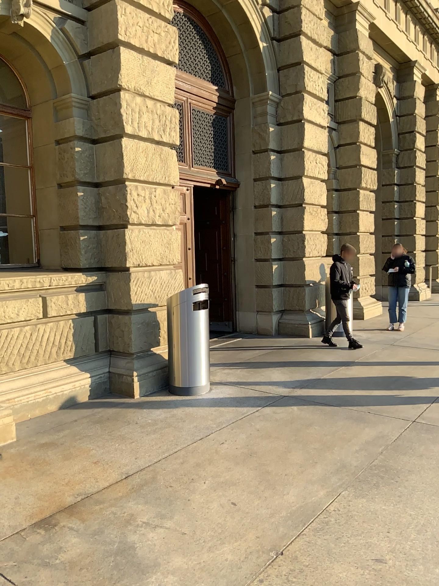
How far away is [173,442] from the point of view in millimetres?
4199

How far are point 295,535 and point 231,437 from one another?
152cm

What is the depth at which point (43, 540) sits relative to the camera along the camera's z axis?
2.81 meters

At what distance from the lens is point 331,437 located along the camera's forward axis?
4195mm

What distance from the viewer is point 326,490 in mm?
3295

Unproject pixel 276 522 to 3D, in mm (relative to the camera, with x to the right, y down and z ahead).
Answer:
(350, 1416, 2924)

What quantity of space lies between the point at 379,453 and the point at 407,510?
0.83 metres

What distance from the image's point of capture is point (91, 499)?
3.24m

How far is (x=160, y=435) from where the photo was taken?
437cm

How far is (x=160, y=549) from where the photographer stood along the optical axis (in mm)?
2686

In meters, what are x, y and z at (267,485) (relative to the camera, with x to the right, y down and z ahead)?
(0.34, 1.38, 3.38)

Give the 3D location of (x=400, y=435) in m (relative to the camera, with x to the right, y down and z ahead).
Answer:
(1.56, 1.27, 4.18)

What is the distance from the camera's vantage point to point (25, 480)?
3543mm

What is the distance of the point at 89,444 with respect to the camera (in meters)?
4.17
